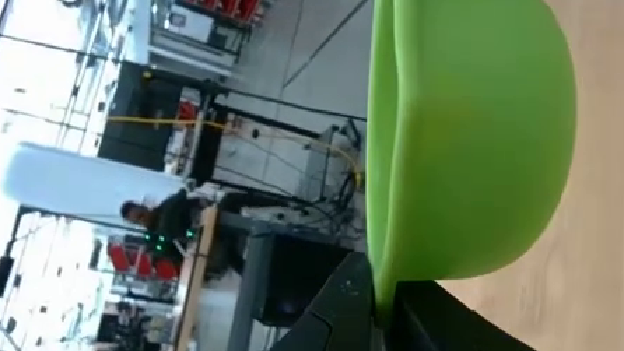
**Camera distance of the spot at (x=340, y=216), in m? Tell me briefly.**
Depth: 3.00m.

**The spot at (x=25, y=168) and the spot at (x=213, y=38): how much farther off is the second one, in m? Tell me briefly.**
2.04m behind.

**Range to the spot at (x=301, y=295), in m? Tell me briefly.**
Its depth is about 2.60m.

